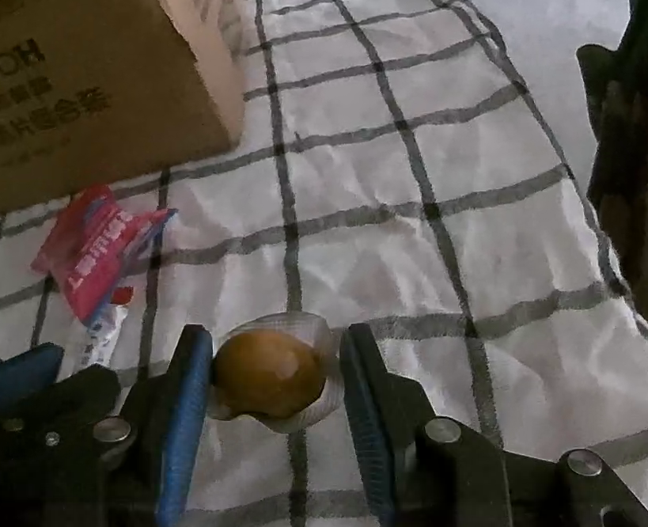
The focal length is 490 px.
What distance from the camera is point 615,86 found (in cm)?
25.8

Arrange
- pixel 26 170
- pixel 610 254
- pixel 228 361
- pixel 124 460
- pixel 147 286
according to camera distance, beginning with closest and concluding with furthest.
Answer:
pixel 124 460, pixel 228 361, pixel 610 254, pixel 147 286, pixel 26 170

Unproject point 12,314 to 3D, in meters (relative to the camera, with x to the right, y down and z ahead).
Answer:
(-0.148, 0.029, 0.200)

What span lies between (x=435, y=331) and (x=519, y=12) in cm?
179.9

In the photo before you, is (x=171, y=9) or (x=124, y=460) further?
(x=171, y=9)

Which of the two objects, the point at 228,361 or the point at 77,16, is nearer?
the point at 228,361

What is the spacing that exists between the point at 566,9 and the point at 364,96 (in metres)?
1.756

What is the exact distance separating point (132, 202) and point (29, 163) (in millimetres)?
63

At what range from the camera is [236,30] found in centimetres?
25.4

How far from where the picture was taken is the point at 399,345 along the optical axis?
0.150 meters

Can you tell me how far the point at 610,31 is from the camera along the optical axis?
135.5 centimetres

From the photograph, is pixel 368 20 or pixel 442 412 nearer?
pixel 442 412

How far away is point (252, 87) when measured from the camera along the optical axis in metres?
0.259

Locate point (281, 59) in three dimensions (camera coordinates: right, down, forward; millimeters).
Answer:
(-24, -120, 270)

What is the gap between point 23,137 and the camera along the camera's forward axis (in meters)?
0.202

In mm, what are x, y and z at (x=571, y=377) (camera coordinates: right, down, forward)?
(72, 35, 127)

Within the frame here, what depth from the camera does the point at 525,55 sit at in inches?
53.92

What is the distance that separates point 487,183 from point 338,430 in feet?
0.345

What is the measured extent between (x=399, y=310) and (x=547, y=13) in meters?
1.805

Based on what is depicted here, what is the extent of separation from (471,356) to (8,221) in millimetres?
257

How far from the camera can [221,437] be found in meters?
0.146

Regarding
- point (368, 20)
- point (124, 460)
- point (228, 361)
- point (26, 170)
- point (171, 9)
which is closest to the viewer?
point (124, 460)

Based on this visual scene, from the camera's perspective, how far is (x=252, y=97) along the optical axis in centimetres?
25.3
